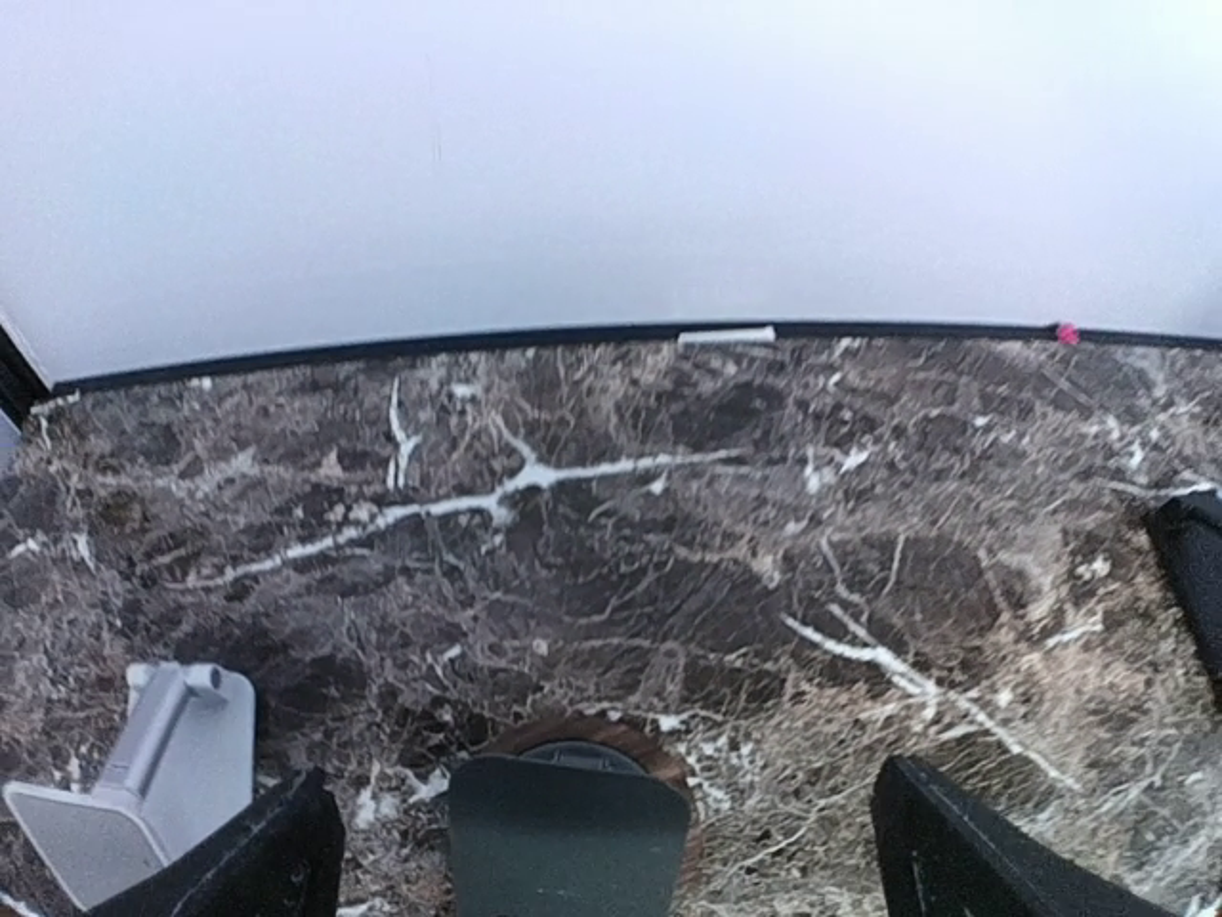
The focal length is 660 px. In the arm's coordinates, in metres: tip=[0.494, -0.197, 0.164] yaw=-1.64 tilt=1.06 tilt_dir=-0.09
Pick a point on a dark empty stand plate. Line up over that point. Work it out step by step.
Dark empty stand plate: at (566, 835)
Where the gripper would land: (597, 842)
Error right in the picture ≈ -0.008 m
Error up in the picture ≈ 0.001 m
Picture right, in the arm's axes = (cos(yaw), sin(yaw)) = (cos(-1.64), sin(-1.64)) = (-0.069, -0.998)
Picture up, in the arm's axes = (-sin(yaw), cos(yaw)) = (0.998, -0.069)
Move = error right × picture right + error up × picture up = -0.008 × (-0.069, -0.998) + 0.001 × (0.998, -0.069) = (0.002, 0.008) m
New position = tip + move = (0.494, -0.197) + (0.002, 0.008) = (0.496, -0.189) m
Length of the move = √(0.002² + 0.008²) = 0.008 m
Lined up before moving (within 0.02 m)? 0.008 < 0.02, so yes
